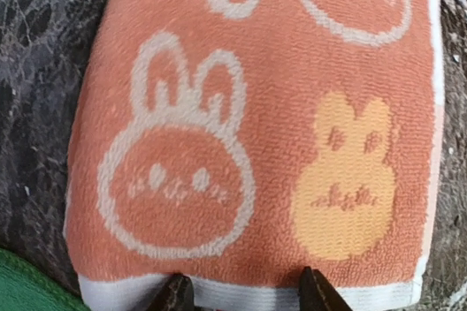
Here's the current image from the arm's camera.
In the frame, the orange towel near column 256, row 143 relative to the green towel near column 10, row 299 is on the right.
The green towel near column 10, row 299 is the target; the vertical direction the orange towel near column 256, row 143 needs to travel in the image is down.
